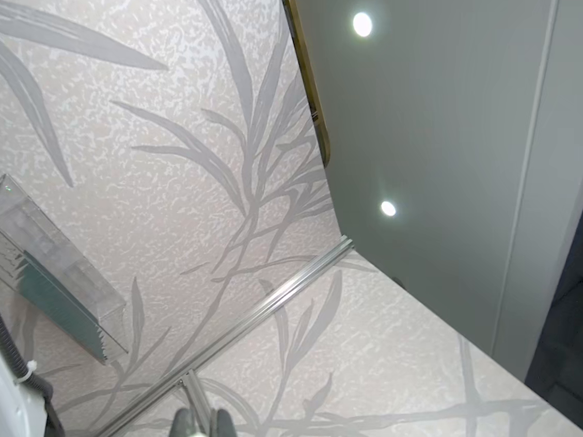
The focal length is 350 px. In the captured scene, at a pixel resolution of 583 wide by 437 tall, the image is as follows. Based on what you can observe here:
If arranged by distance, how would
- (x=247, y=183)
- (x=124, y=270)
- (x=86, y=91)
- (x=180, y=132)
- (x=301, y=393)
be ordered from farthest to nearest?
(x=301, y=393) → (x=247, y=183) → (x=124, y=270) → (x=180, y=132) → (x=86, y=91)

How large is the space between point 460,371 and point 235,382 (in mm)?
479

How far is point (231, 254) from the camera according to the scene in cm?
82.6

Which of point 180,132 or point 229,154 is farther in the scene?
point 229,154

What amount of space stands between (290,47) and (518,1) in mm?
1303

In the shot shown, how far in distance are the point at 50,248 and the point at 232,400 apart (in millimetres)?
554

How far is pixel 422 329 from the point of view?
2.847 feet

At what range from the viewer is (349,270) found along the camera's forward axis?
1.004 metres

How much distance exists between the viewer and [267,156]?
2.476 feet

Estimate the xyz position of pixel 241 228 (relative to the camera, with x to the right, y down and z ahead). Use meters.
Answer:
(-0.120, 0.022, 0.806)

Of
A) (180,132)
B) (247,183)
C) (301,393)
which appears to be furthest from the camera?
(301,393)

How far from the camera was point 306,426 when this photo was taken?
787 mm

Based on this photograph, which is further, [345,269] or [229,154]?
[345,269]

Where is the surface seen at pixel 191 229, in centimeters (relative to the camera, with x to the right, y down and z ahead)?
(-21.4, 2.3, 72.1)

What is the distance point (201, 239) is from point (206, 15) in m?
0.407

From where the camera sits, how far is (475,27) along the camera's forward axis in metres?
1.747

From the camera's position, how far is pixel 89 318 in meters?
0.624

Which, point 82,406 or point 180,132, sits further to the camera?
point 82,406

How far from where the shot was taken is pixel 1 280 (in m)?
0.518

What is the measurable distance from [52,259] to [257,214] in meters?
0.446

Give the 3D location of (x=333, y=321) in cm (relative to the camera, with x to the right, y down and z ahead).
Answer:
(9.4, 24.1, 92.5)

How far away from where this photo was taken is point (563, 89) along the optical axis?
168.9 cm

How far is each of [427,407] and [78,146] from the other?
802 millimetres
